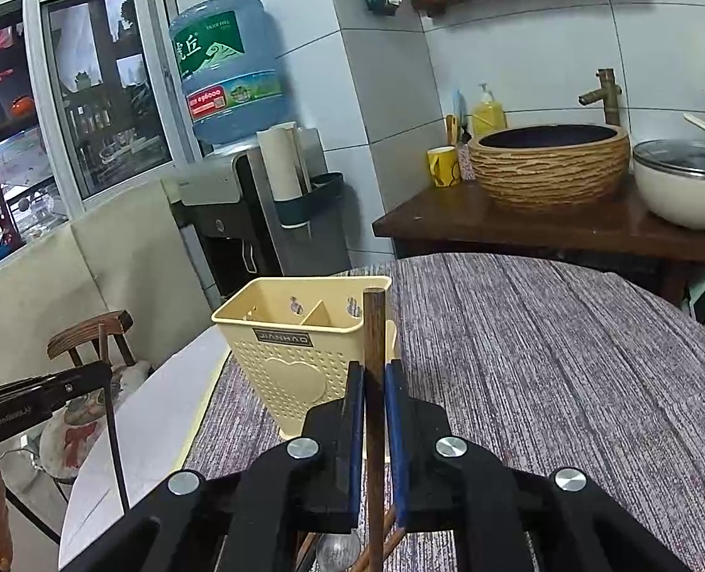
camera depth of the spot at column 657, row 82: 26.0 inches.
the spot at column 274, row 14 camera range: 33.2 inches.
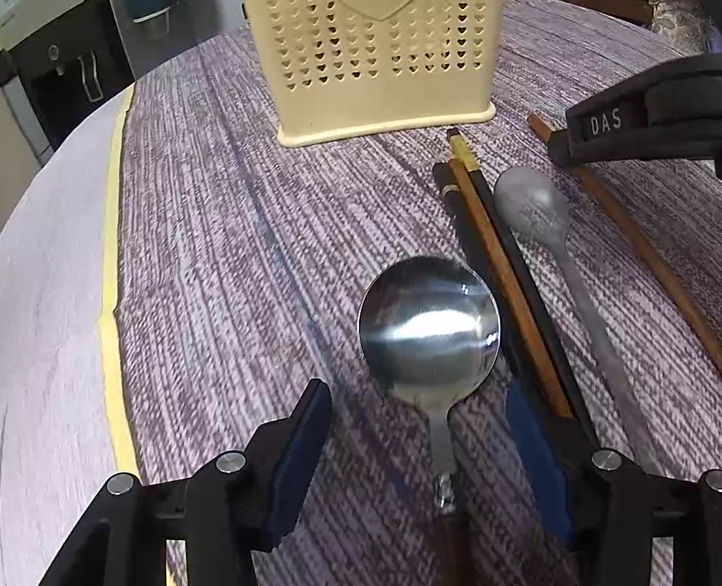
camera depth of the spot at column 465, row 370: 4.5 inches.
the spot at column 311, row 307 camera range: 6.0 inches.
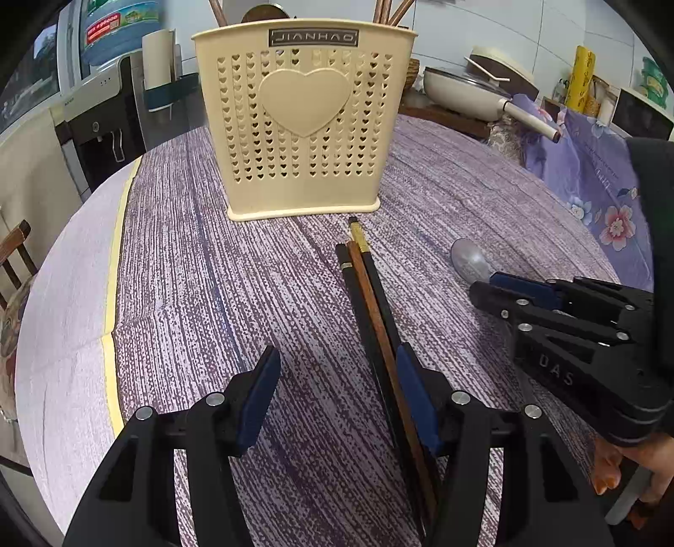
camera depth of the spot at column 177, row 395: 4.3 inches.
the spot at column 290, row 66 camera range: 4.4 inches.
